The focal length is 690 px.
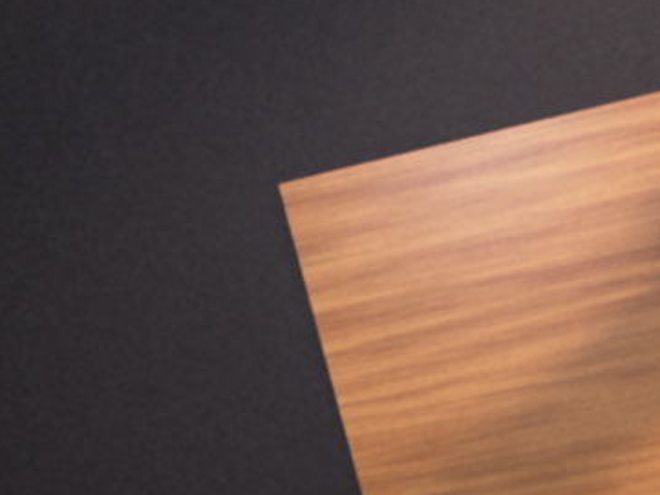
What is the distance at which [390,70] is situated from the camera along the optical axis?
0.27 meters

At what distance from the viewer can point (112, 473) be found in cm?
32.9

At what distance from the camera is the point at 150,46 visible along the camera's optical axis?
281mm

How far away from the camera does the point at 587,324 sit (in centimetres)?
28.8

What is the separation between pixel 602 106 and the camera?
0.875ft

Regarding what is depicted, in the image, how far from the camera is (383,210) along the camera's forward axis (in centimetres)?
28.6

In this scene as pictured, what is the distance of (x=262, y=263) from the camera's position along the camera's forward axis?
0.30 metres

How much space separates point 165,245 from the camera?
300 millimetres

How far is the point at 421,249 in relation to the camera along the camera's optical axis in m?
0.29

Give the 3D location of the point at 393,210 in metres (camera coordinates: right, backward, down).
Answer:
(0.027, -0.285, -0.015)
